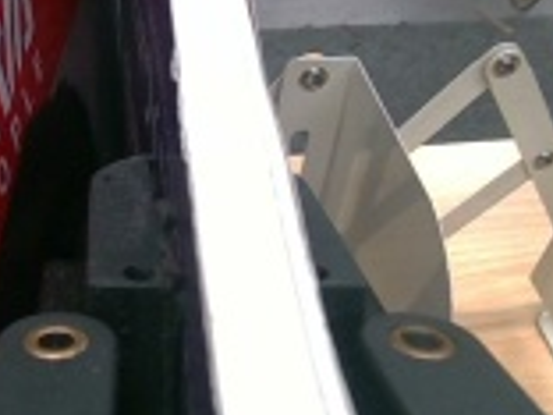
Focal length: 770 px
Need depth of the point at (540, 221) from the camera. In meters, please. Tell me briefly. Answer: 0.440m.
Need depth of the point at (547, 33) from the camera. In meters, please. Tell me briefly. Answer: 1.710m.
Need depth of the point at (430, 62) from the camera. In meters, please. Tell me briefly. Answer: 1.603m.
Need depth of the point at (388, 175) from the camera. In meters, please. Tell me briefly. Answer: 0.251m.
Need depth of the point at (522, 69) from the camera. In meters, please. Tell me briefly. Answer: 0.283m.
